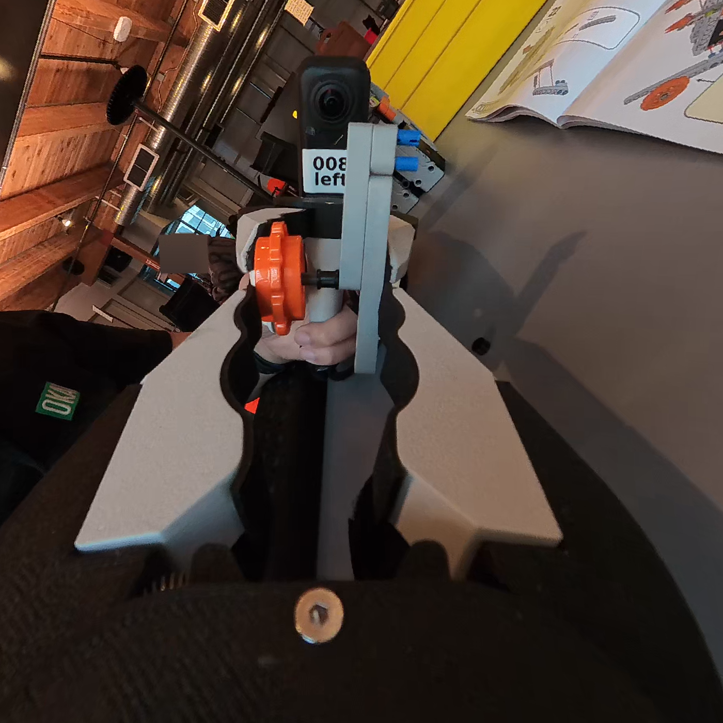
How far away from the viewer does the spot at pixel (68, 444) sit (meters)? 0.297
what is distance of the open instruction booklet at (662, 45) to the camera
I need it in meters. 0.177
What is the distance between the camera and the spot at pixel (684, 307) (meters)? 0.127
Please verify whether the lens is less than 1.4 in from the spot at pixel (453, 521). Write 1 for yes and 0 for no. 0
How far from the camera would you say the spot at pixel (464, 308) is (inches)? 8.8
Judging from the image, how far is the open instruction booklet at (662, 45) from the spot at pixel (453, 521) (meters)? 0.224
